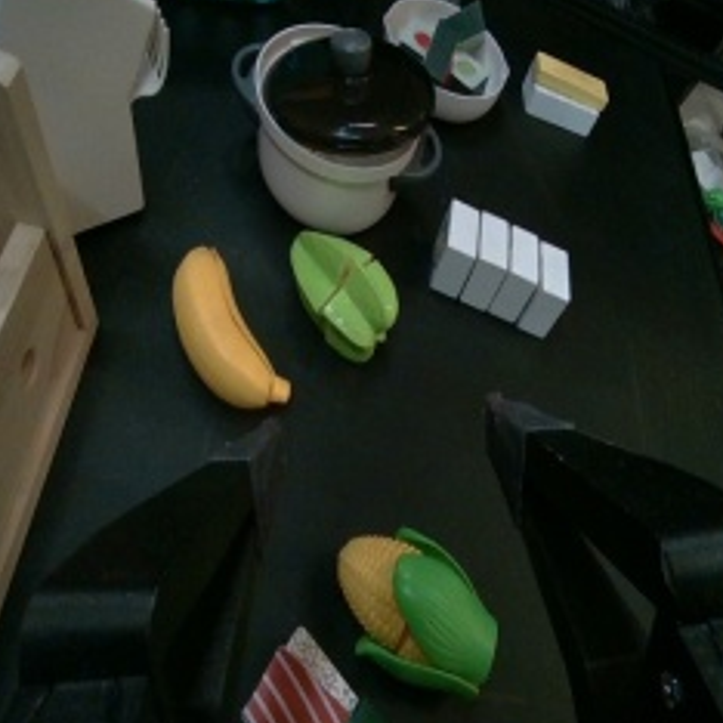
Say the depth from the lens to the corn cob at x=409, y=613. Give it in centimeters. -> 21.8 cm
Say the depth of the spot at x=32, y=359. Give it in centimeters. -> 22.1 cm
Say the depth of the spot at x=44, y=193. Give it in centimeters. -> 20.9 cm
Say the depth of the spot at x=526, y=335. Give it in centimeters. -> 35.4 cm
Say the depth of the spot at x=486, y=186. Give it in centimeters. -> 41.3 cm
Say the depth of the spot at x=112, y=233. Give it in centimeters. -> 31.1 cm
